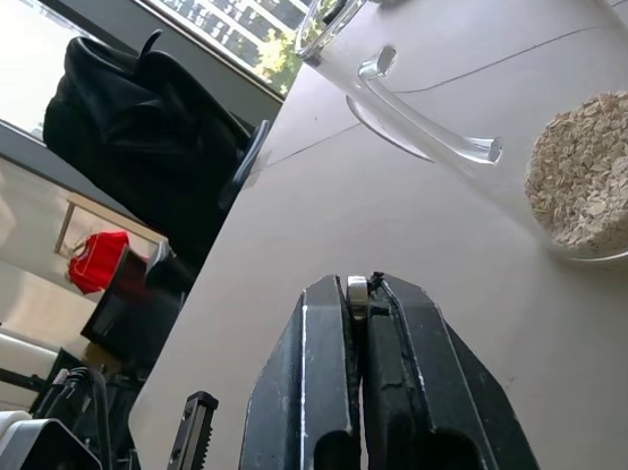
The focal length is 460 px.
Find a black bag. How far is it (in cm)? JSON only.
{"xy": [144, 142], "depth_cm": 95.9}
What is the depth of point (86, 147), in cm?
97.9
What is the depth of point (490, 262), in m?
0.20
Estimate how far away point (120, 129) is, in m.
0.93
